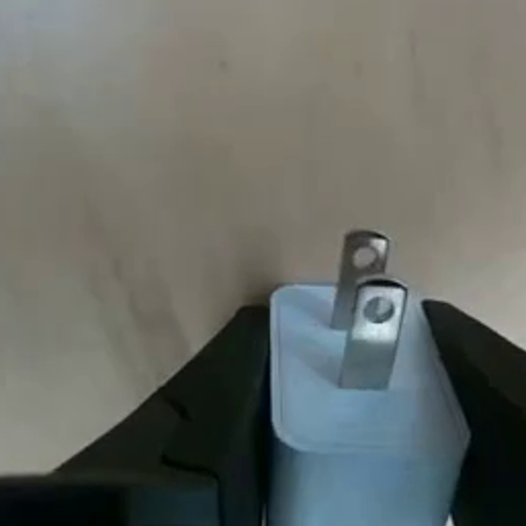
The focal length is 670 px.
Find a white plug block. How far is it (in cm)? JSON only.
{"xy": [371, 445], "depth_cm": 7.6}
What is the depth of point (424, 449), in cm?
7.7
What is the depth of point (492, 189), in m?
0.107
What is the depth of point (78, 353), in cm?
10.9
